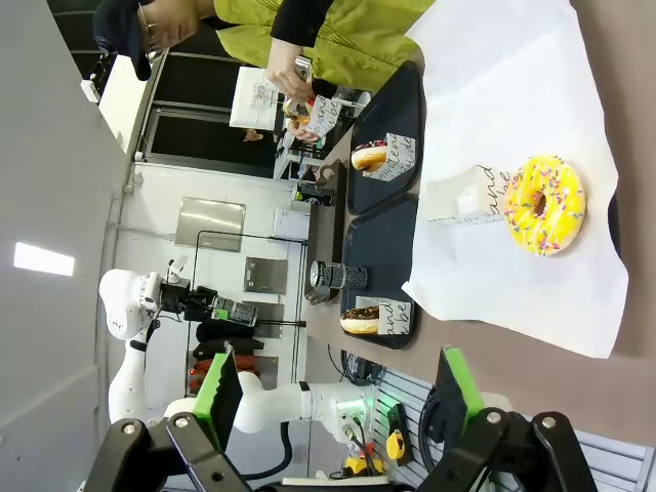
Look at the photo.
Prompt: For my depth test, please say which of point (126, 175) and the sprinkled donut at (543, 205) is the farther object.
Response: Point (126, 175) sits farther back.

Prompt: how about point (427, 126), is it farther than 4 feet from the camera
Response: No

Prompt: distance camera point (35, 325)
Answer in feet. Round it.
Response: Approximately 6 feet.

